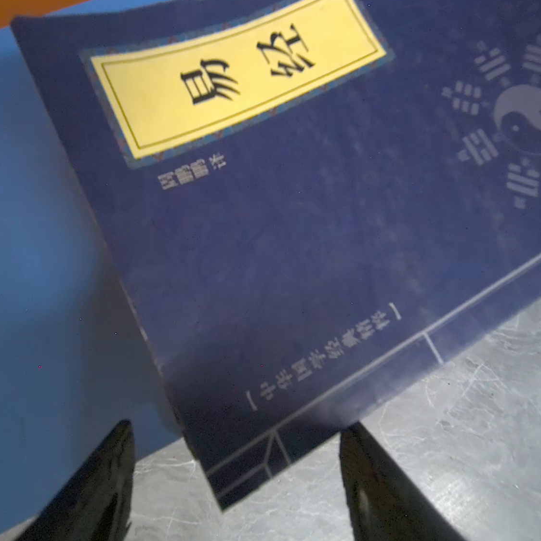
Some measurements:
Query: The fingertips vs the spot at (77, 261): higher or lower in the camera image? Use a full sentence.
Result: In the camera image, the fingertips appear lower than the spot at (77, 261).
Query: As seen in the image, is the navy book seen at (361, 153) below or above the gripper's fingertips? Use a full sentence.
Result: The navy book seen at (361, 153) appears above the gripper's fingertips in the image.
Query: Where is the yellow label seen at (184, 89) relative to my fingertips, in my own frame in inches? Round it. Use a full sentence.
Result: From the current fingertip position, the yellow label seen at (184, 89) is reached by moving 1 in left, 3 in up and 2 in forward.
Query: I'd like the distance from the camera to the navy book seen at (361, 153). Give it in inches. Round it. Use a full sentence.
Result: Relative to the camera, the navy book seen at (361, 153) sits at a depth of 4 in.
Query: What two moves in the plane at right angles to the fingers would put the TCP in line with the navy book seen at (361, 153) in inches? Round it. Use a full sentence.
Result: Before approaching the navy book seen at (361, 153), the arm must first move 2 in right and 3 in up.
